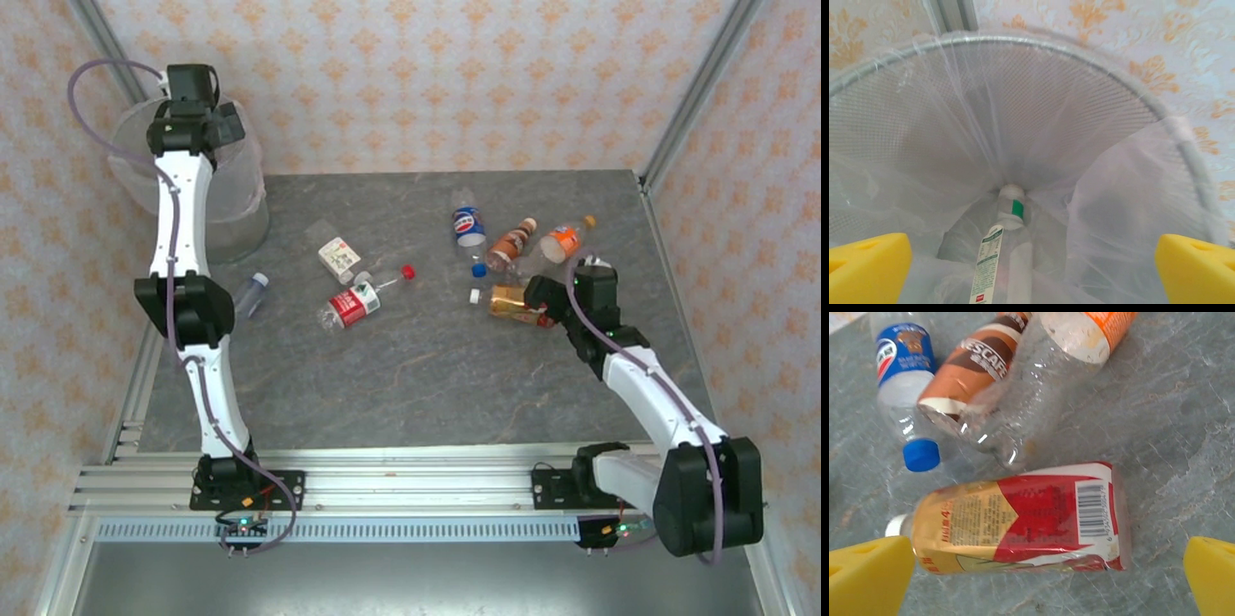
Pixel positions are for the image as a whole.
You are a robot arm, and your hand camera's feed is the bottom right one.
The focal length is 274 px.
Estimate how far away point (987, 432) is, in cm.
19.2
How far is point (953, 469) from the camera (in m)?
0.27
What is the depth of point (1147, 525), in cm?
19.4
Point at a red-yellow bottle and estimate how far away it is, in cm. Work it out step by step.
Location: (1024, 525)
Edges: (1006, 478), (1008, 569)
Size in pixels = √((1008 - 1006)² + (569 - 478)²) = 91 px
Real size ≈ 5.5 cm
Depth = focal length × real size / size in pixels = 274 × 5.5 / 91 = 16.6 cm
